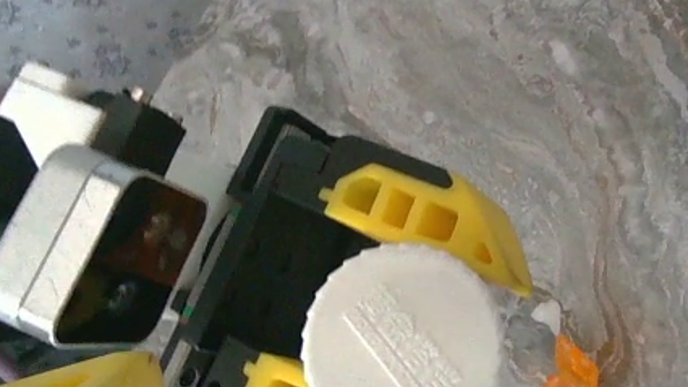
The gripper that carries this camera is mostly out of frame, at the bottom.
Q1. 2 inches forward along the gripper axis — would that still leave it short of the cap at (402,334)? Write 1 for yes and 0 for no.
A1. 0

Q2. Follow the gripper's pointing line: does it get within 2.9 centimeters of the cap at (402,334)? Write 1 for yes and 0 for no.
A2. 1

